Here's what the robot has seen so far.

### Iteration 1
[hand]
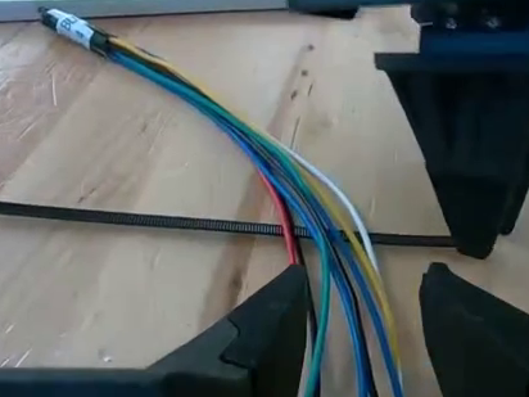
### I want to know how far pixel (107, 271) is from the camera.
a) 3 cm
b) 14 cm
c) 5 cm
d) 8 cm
b

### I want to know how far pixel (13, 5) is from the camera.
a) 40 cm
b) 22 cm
b


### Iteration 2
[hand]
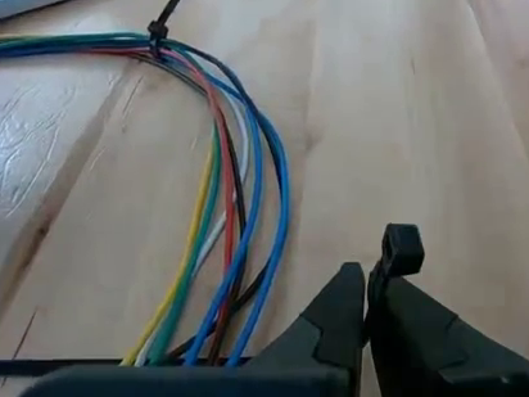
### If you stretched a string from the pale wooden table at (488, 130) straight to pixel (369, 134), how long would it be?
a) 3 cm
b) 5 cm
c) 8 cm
b

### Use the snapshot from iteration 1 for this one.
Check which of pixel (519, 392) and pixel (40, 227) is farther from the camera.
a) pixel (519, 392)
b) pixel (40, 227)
b

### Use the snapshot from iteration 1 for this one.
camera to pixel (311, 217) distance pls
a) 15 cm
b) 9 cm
a

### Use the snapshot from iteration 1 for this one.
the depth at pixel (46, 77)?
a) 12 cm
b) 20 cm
b

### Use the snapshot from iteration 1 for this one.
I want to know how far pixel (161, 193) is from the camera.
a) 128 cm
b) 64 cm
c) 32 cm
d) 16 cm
d

